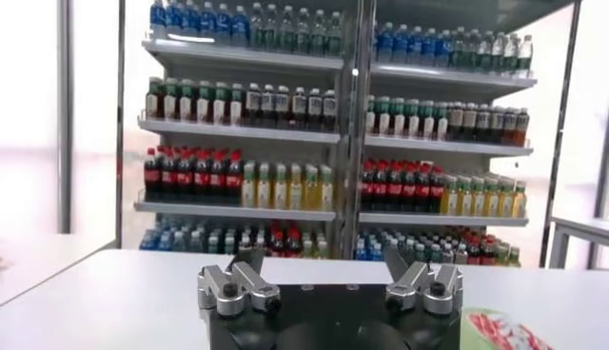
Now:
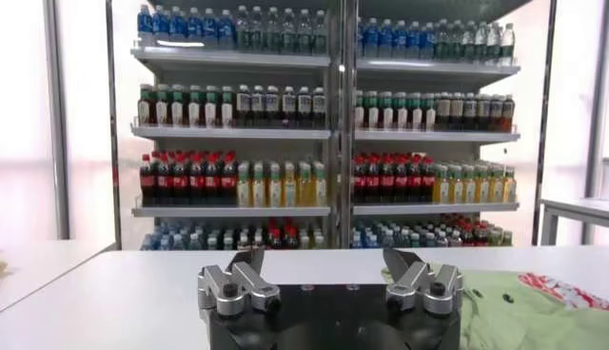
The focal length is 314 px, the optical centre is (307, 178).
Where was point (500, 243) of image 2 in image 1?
[506, 260]
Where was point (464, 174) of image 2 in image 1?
[474, 186]
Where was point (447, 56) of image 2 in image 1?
[463, 65]
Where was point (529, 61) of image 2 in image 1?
[546, 75]
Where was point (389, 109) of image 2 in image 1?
[401, 116]
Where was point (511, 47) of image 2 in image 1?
[528, 59]
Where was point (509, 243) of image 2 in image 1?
[516, 260]
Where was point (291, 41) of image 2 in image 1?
[305, 41]
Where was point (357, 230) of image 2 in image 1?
[361, 237]
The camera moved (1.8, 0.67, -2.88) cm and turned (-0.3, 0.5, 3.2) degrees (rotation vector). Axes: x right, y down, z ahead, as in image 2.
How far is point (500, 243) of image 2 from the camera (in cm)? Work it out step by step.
Same point in image 1: (506, 260)
Lens distortion: small
Corrected for the turn = (506, 260) rotated by (0.3, -0.5, -3.2) degrees = (506, 247)
Disparity in x = 506 - 500 = 6 px, too small to triangulate
Depth by eye ≈ 158.3 cm
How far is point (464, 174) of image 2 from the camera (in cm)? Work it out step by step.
Same point in image 1: (474, 186)
Lens distortion: small
Corrected for the turn = (474, 186) rotated by (0.3, -0.5, -3.2) degrees = (471, 175)
Disparity in x = 471 - 464 = 7 px, too small to triangulate
Depth by eye ≈ 158.0 cm
